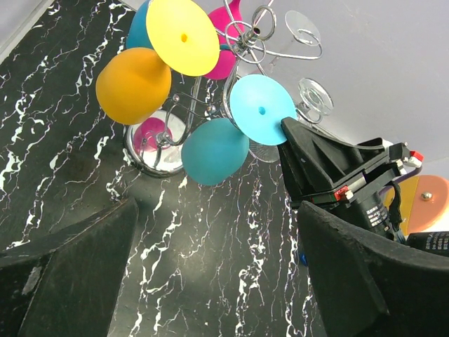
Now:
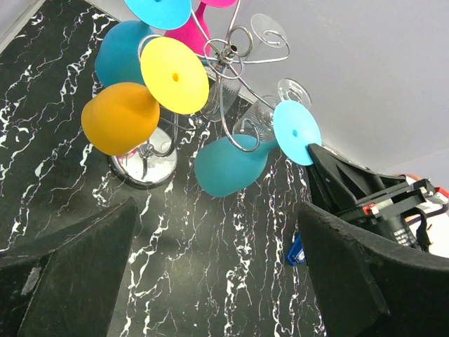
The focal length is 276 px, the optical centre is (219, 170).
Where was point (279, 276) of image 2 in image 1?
[293, 276]
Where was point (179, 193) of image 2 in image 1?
[194, 189]
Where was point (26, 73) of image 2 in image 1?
[42, 64]
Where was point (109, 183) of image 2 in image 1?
[123, 177]
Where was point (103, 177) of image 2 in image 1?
[117, 171]
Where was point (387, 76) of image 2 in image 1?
[416, 71]
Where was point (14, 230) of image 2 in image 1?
[28, 223]
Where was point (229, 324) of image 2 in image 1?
[241, 324]
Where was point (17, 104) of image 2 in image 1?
[33, 96]
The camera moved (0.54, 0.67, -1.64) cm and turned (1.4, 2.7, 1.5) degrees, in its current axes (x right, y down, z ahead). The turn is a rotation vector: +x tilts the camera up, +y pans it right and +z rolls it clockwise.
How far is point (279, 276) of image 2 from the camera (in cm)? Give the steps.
Match in image 1: (293, 276)
Lens distortion: small
With the camera's turn undone = (293, 276) rotated by (-1.4, -2.7, -1.5) degrees = (283, 281)
Parallax in y = 281 - 276 = 5 px, too small to triangulate
Depth ≈ 67.0 cm
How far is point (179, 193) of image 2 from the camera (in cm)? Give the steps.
Match in image 1: (194, 189)
Lens distortion: small
With the camera's turn undone = (194, 189) rotated by (-1.4, -2.7, -1.5) degrees = (181, 197)
Parallax in y = 197 - 193 = 4 px, too small to triangulate
Depth ≈ 60.2 cm
